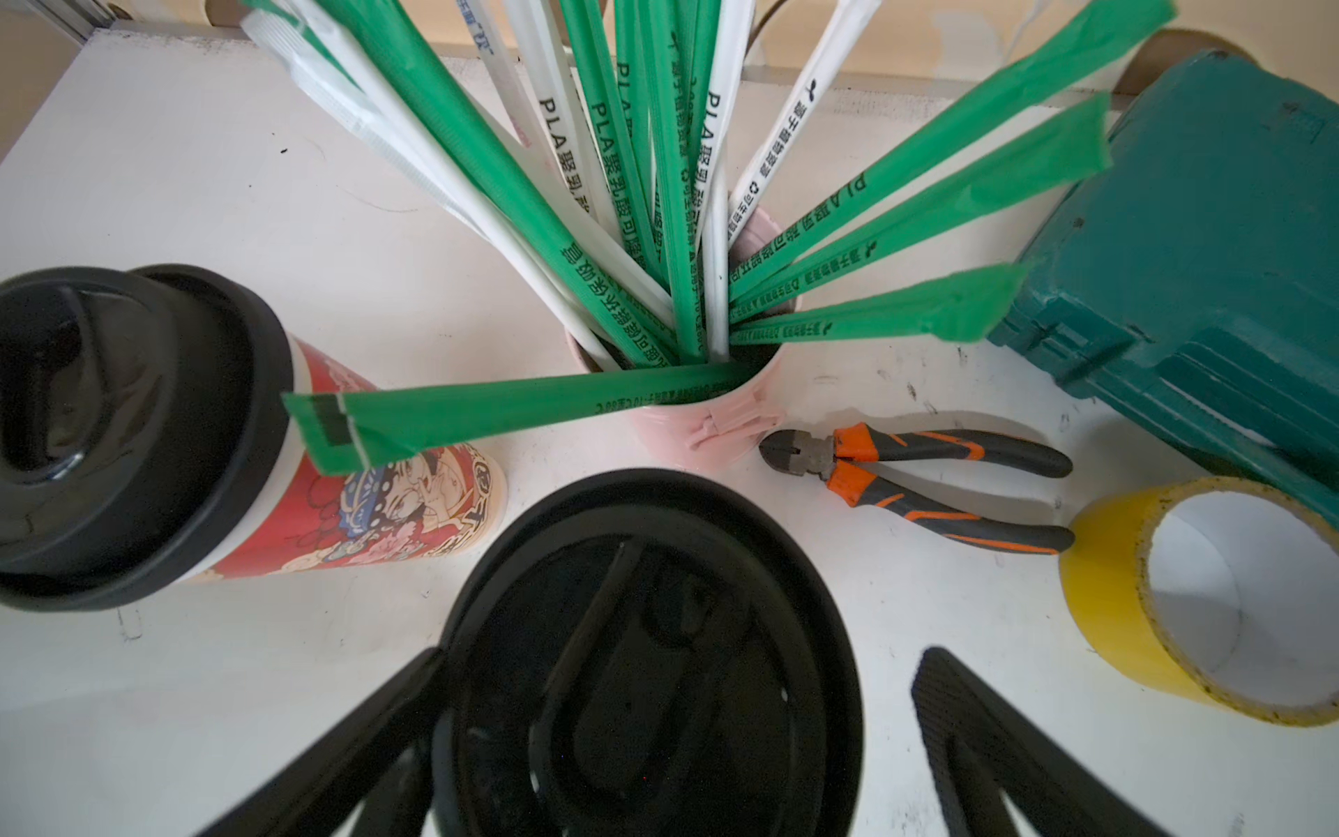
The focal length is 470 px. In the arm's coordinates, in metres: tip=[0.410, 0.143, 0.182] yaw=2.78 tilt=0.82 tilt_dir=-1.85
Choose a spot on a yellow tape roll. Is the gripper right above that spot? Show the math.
Yellow tape roll: pixel (1104, 565)
Where the gripper would land: (709, 626)
Gap right in the picture ~ 0.184 m
Gap up in the picture ~ 0.028 m
Picture right, in the arm's axes = (cos(yaw), sin(yaw)) = (cos(2.78), sin(2.78)) = (-0.935, 0.354)
Picture up, in the arm's axes = (-sin(yaw), cos(yaw)) = (-0.354, -0.935)
Move = gap right * picture right + gap up * picture up = 0.184 * (-0.935, 0.354) + 0.028 * (-0.354, -0.935) = (-0.182, 0.039) m
New position = tip + move = (0.410, 0.143) + (-0.182, 0.039) = (0.228, 0.182) m
Distance to move = sqrt((-0.182)**2 + 0.039**2) = 0.186 m
Lined up (within 0.02 m)? 0.186 >= 0.02, so no
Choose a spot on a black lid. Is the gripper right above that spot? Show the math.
Black lid: pixel (146, 364)
Where the gripper would land: (709, 626)
Gap right in the picture ~ -0.133 m
Gap up in the picture ~ 0.063 m
Picture right, in the arm's axes = (cos(yaw), sin(yaw)) = (cos(2.78), sin(2.78)) = (-0.935, 0.354)
Picture up, in the arm's axes = (-sin(yaw), cos(yaw)) = (-0.354, -0.935)
Move = gap right * picture right + gap up * picture up = -0.133 * (-0.935, 0.354) + 0.063 * (-0.354, -0.935) = (0.102, -0.106) m
New position = tip + move = (0.410, 0.143) + (0.102, -0.106) = (0.512, 0.037) m
Distance to move = sqrt(0.102**2 + (-0.106)**2) = 0.147 m
Lined up (within 0.02 m)? 0.147 >= 0.02, so no
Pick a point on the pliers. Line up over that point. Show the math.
Pliers: pixel (802, 455)
Where the gripper would land: (709, 626)
Gap right in the picture ~ 0.054 m
Gap up in the picture ~ 0.083 m
Picture right, in the arm's axes = (cos(yaw), sin(yaw)) = (cos(2.78), sin(2.78)) = (-0.935, 0.354)
Picture up, in the arm's axes = (-sin(yaw), cos(yaw)) = (-0.354, -0.935)
Move = gap right * picture right + gap up * picture up = 0.054 * (-0.935, 0.354) + 0.083 * (-0.354, -0.935) = (-0.080, -0.058) m
New position = tip + move = (0.410, 0.143) + (-0.080, -0.058) = (0.330, 0.085) m
Distance to move = sqrt((-0.080)**2 + (-0.058)**2) = 0.099 m
Lined up before the move (within 0.02 m)? 0.099 >= 0.02, so no
